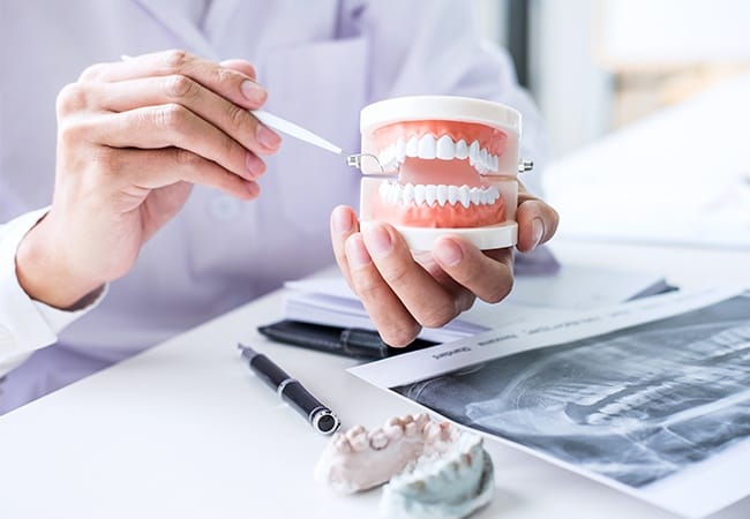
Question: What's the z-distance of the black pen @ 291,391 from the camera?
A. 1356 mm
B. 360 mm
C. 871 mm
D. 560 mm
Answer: D

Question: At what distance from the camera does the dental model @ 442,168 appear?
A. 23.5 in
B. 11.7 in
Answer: A

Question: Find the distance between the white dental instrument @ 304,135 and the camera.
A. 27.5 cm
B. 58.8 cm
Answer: B

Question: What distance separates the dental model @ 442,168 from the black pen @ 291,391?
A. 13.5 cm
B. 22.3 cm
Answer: A

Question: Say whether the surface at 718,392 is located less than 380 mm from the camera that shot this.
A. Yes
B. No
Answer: B

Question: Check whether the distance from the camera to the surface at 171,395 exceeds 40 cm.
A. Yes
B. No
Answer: A

